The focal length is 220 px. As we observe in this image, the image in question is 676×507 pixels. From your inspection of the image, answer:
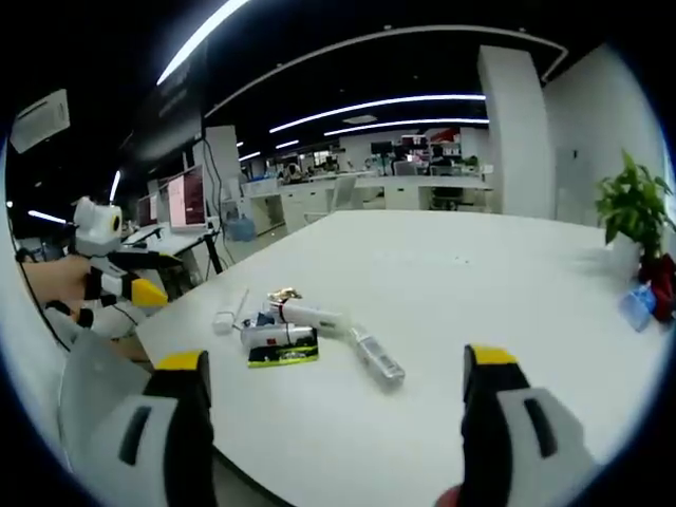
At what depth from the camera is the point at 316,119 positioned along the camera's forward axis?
495.7 cm

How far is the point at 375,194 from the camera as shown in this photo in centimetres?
505.9

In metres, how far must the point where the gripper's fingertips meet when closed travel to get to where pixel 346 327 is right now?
0.248

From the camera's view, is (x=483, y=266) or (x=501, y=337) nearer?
(x=501, y=337)

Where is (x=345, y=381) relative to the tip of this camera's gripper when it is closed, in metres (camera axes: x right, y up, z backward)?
(0.002, -0.119, -0.135)

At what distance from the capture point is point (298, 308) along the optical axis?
376 mm

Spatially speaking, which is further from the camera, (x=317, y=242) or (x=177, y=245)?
(x=317, y=242)

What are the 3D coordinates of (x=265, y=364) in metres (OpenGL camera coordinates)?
(-0.109, -0.175, -0.300)

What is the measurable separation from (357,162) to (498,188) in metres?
4.111

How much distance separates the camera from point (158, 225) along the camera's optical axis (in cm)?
115.7

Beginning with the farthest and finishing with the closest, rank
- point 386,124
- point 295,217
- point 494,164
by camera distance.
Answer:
point 386,124 > point 295,217 > point 494,164

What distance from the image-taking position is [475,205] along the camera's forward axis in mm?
2936

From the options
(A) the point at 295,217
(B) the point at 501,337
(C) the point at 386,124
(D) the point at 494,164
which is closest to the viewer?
(B) the point at 501,337

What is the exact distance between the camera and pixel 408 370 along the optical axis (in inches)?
10.38

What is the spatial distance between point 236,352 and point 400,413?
0.284 m

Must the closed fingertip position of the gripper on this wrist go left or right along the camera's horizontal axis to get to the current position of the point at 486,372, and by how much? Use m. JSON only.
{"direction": "right", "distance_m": 0.051}

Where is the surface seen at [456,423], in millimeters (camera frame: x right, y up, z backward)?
(138, -195, -168)

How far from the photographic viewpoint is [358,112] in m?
4.984

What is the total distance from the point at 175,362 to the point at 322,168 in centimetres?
566.6

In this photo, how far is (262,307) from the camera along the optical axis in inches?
17.86

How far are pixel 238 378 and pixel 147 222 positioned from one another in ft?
5.214

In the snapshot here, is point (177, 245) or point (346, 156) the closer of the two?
point (177, 245)

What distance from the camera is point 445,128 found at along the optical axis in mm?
4657

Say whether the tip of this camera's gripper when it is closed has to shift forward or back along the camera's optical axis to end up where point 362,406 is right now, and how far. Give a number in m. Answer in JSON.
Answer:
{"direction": "forward", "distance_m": 0.095}

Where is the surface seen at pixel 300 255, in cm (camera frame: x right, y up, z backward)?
(-11.6, -0.9, -72.5)

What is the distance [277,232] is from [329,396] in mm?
3669

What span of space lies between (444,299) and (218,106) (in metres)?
4.429
